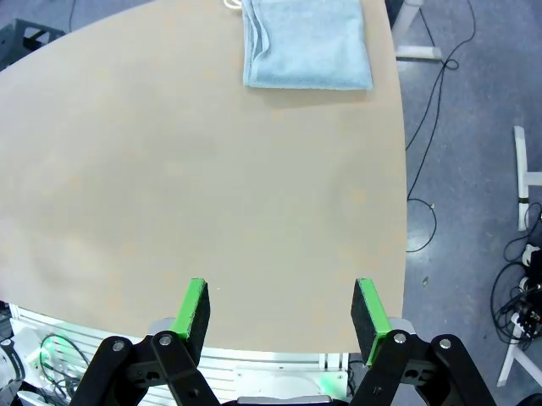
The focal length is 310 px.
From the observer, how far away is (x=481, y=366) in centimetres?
121.6

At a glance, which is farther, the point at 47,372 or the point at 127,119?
the point at 47,372

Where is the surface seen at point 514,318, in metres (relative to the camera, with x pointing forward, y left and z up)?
(1.117, -1.209, -0.546)

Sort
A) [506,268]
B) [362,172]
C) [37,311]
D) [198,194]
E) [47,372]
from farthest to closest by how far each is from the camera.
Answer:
1. [506,268]
2. [47,372]
3. [37,311]
4. [198,194]
5. [362,172]

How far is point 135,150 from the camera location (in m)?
0.45

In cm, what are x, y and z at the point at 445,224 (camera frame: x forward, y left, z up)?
(121.2, -76.5, -6.8)

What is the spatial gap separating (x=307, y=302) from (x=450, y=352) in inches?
14.09

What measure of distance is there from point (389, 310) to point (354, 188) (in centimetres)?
18.9

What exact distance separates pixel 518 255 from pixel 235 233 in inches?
57.68

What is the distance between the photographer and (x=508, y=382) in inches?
46.84

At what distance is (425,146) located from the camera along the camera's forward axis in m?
1.20

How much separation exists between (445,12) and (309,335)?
1.56 metres

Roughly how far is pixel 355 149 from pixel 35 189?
0.61 m

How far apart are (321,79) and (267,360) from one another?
539 mm

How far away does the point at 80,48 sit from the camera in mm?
459

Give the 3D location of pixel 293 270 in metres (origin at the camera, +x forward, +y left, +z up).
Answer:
(0.428, -0.030, -0.087)

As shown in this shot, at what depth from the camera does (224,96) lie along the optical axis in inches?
16.70

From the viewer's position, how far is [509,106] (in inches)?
43.38

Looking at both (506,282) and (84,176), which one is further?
(506,282)

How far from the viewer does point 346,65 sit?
36.9cm

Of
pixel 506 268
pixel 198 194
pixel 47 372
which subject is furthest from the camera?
pixel 506 268

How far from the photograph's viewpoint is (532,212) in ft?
3.67
